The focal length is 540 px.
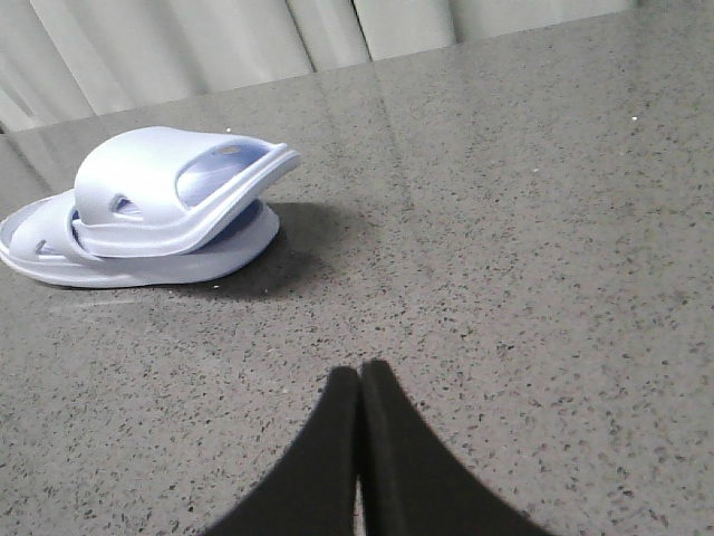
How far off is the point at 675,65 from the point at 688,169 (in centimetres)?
13.6

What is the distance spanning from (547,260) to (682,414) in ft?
0.329

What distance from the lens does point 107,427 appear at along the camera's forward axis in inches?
11.18

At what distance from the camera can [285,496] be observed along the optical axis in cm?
6.9

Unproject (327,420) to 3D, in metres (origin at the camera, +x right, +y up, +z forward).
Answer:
(-0.006, -0.027, 0.089)

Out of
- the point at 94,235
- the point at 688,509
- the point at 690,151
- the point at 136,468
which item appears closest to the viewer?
the point at 688,509

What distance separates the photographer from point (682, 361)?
0.211 meters

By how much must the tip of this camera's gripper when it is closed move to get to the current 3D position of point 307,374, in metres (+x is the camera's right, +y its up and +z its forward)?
(-0.027, -0.026, 0.151)

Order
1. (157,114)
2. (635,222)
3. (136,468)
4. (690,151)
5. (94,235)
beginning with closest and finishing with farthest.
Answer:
1. (136,468)
2. (635,222)
3. (690,151)
4. (94,235)
5. (157,114)

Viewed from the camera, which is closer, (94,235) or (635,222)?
(635,222)

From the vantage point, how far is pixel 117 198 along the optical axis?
1.031ft

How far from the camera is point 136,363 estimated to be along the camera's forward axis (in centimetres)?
31.8

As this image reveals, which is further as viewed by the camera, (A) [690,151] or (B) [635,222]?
(A) [690,151]

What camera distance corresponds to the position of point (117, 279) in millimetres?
383

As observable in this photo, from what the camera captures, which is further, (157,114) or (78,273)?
(157,114)

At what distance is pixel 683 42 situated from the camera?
1.354ft

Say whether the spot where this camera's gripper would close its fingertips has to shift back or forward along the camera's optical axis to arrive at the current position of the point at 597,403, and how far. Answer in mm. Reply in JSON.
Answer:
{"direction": "forward", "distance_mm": 91}

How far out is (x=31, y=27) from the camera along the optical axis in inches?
28.87

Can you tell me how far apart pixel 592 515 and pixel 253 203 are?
9.86 inches

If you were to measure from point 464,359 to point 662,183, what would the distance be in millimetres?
152

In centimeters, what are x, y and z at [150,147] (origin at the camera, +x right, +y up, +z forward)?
(-12.2, 6.3, 31.8)

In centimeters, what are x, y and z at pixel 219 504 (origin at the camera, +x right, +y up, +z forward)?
(-5.9, -10.2, 22.7)

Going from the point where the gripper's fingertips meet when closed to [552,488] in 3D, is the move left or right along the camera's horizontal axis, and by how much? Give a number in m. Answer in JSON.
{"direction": "right", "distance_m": 0.065}

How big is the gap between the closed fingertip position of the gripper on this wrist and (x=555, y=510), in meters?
0.106

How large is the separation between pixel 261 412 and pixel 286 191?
21.1cm

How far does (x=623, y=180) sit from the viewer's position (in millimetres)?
309

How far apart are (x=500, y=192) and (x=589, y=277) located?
0.309 feet
